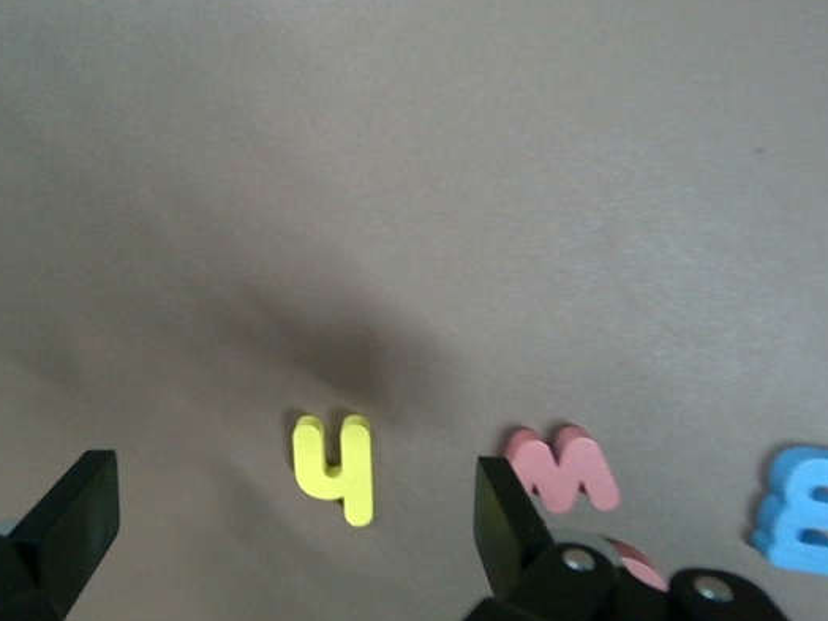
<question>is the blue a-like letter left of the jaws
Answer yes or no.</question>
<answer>No.</answer>
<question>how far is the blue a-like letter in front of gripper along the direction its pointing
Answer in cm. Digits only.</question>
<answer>1.3</answer>
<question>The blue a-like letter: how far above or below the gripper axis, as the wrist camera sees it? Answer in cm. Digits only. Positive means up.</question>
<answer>-1.6</answer>
